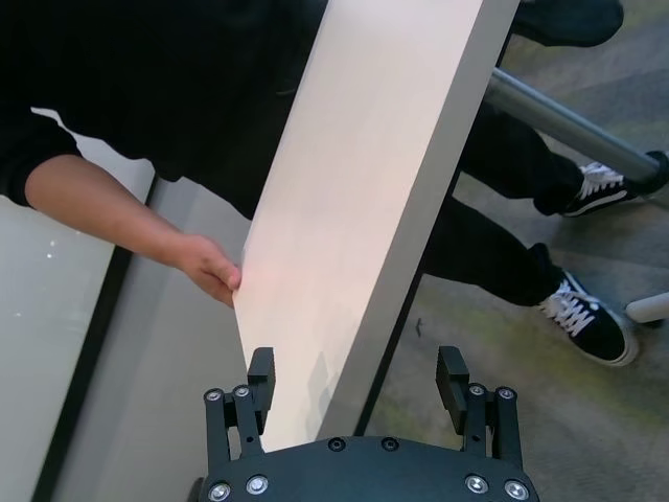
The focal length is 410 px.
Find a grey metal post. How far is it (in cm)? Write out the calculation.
Position in the image: (507, 93)
Endpoints: (569, 145), (583, 119)
Size in the image = √((583 - 569)² + (145 - 119)²) = 30 px
Actual size ≈ 2.7 cm
Depth = focal length × actual size / size in the image = 410 × 2.7 / 30 = 36.9 cm
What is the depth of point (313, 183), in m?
0.309
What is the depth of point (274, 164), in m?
0.505
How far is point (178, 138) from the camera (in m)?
0.601
